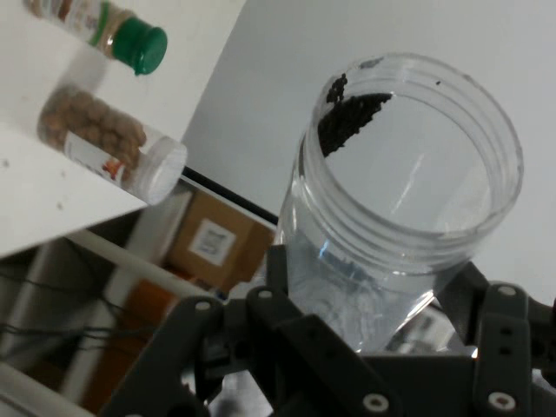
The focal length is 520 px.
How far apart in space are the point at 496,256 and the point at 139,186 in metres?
0.79

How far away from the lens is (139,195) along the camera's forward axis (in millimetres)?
479

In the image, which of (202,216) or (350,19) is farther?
(202,216)

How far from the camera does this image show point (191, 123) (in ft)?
3.67

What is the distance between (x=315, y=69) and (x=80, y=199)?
0.57 meters

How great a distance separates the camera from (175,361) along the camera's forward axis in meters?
0.12

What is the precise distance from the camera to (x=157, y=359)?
0.380 feet

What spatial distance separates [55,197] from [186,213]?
2.711 ft

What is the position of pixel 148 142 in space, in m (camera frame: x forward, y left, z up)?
(0.470, 0.116, 0.059)

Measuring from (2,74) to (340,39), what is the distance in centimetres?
71.1

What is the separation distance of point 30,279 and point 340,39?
94.3 cm

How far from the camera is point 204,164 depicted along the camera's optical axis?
114.1cm

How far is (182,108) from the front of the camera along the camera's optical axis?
2.527ft

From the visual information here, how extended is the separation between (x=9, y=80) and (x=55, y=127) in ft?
0.22

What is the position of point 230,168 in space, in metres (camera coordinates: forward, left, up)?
(1.131, 0.103, 0.084)

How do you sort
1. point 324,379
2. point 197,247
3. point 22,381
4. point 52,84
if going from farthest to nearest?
point 197,247, point 22,381, point 52,84, point 324,379

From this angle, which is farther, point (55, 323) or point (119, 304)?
point (55, 323)

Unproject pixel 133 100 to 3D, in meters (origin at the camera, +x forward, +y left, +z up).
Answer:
(0.619, 0.170, 0.126)

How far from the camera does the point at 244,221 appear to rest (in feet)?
4.48

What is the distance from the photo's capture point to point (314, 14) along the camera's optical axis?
3.259 ft

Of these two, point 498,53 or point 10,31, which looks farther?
point 498,53

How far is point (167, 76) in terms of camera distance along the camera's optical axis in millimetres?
668

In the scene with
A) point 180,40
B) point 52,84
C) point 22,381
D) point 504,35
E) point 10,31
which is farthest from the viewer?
point 22,381
